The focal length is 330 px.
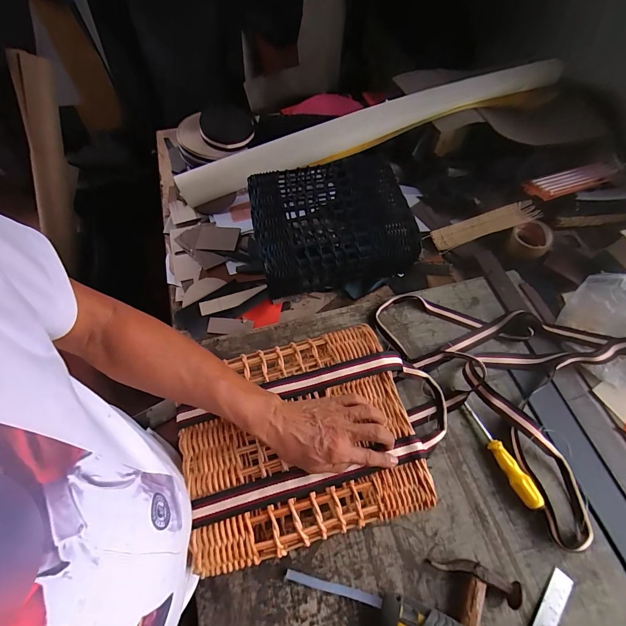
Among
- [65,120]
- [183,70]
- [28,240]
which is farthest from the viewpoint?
[65,120]

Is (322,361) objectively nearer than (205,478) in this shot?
No

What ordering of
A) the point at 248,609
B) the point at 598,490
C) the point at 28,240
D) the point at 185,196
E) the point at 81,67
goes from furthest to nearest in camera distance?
the point at 81,67
the point at 185,196
the point at 598,490
the point at 248,609
the point at 28,240

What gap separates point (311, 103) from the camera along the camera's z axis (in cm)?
101.3

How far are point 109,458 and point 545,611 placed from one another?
588 millimetres

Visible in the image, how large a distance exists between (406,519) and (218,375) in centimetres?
36.6

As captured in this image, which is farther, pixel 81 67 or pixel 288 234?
pixel 81 67

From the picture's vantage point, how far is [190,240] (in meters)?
0.77

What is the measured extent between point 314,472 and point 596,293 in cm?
61.0

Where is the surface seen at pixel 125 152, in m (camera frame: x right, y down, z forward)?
(-0.774, -0.663, 1.368)

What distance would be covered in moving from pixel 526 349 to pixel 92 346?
2.341 ft

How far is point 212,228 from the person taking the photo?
79.9 cm

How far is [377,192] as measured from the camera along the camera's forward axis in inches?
26.75

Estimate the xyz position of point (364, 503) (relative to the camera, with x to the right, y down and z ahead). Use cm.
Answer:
(6.2, 22.9, 39.8)

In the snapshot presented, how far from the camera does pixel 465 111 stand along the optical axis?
1002 mm

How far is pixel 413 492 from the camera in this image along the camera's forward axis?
0.41 m

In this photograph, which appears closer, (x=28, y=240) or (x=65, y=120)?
(x=28, y=240)

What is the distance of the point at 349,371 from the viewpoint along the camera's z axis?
0.46m

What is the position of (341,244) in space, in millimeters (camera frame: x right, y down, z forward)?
(53, -125, 606)

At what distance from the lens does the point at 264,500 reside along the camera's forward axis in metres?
0.38

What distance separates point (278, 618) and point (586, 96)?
1.32 meters

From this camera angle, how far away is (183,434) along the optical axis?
42.0 cm

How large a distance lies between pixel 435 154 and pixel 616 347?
70.8cm
